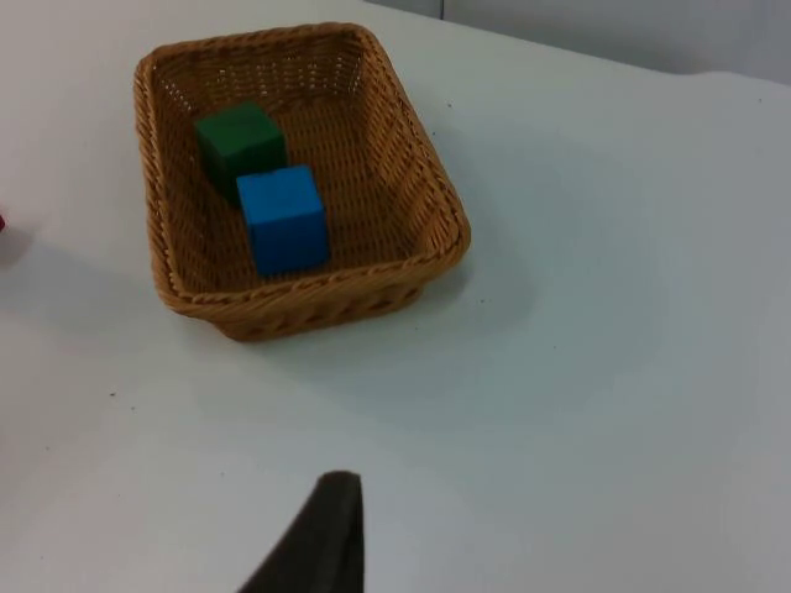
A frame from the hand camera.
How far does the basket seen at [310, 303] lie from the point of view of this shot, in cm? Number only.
45.3

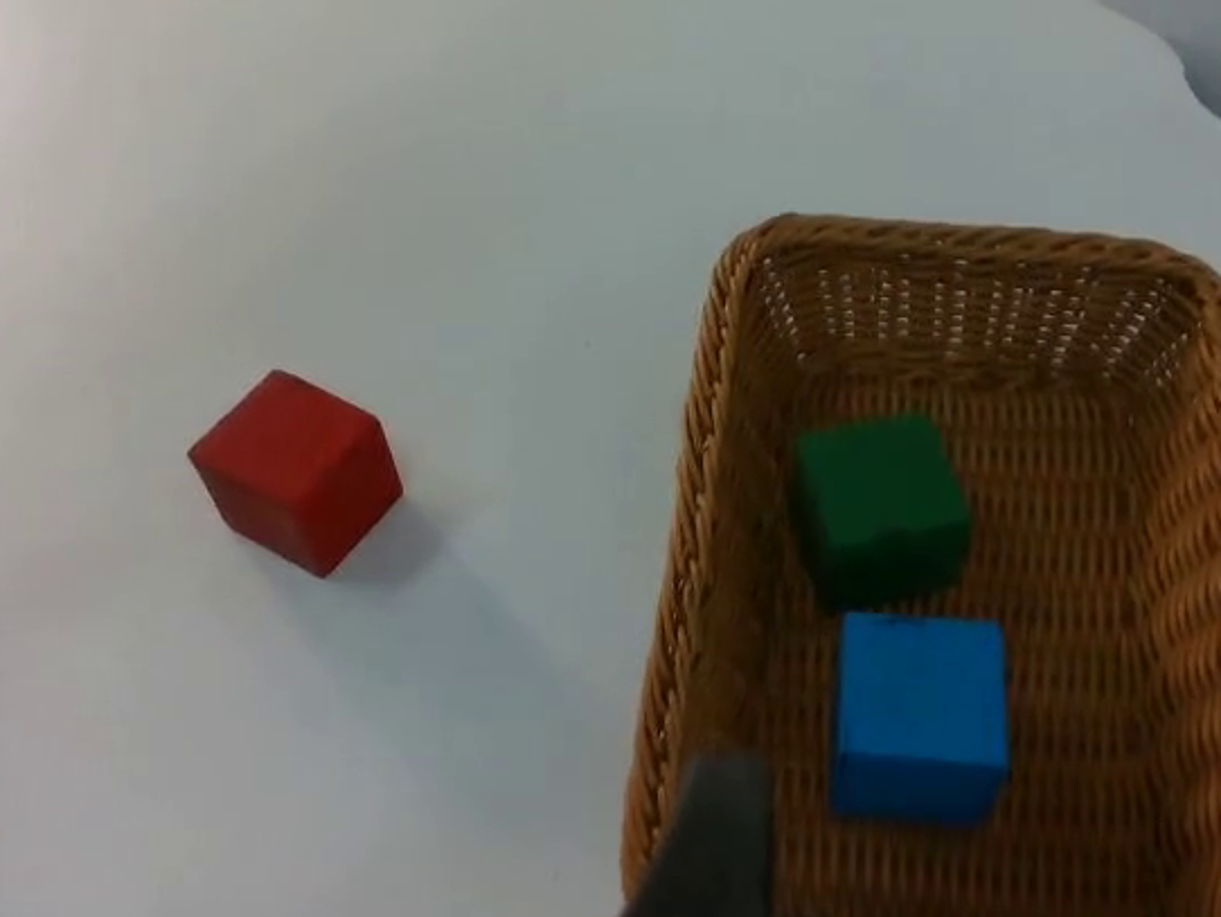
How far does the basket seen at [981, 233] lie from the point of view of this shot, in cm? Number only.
53.2

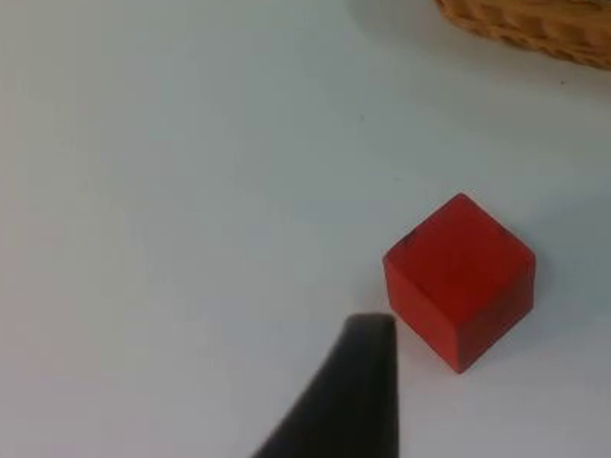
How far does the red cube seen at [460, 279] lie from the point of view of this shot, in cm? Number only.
39.7

